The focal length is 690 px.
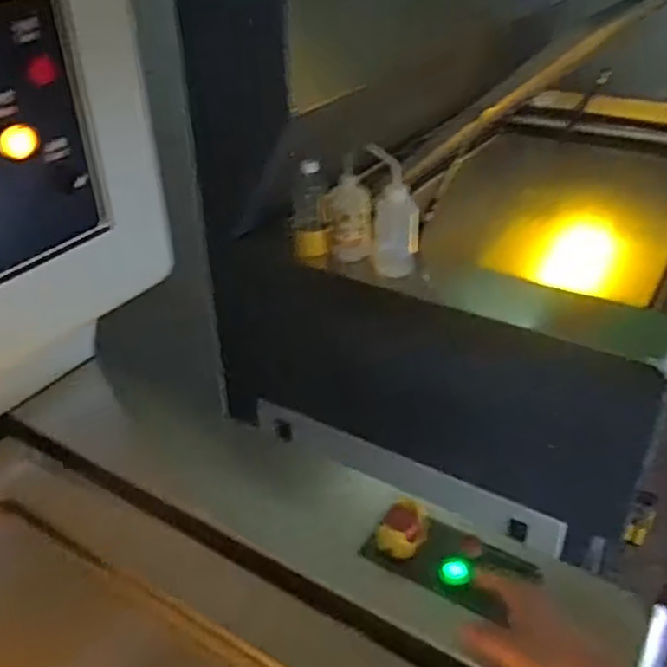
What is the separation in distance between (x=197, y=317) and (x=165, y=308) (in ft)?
0.251

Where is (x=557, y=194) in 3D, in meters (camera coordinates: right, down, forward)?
(0.680, -0.422, 2.076)

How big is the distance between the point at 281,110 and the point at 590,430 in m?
0.872

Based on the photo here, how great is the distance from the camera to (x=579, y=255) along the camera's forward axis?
2.056m

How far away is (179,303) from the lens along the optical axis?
1641 millimetres

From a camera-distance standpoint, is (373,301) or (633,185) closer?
(373,301)

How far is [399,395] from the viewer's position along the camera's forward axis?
5.099 ft

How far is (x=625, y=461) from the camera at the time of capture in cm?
123.1

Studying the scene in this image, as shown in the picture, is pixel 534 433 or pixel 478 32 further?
pixel 478 32

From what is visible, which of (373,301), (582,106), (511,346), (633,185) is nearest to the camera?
(511,346)

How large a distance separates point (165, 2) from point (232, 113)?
0.256 metres

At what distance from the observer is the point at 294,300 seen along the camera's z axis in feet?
5.244

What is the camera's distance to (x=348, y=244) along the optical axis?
135.9cm

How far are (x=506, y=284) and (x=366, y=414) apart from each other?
461mm

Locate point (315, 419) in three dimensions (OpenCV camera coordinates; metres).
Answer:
(-0.043, 0.210, 1.679)

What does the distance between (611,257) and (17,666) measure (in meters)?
1.778

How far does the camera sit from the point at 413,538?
0.776 meters

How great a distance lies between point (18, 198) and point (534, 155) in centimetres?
175.9

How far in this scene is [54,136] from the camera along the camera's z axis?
67.0 centimetres

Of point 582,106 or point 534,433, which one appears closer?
point 534,433

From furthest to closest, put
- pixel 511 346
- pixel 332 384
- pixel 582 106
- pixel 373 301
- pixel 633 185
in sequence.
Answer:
pixel 582 106 → pixel 633 185 → pixel 332 384 → pixel 373 301 → pixel 511 346

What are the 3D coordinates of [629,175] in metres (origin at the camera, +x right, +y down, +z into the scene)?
(0.851, -0.455, 1.968)

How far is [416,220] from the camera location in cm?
128.7
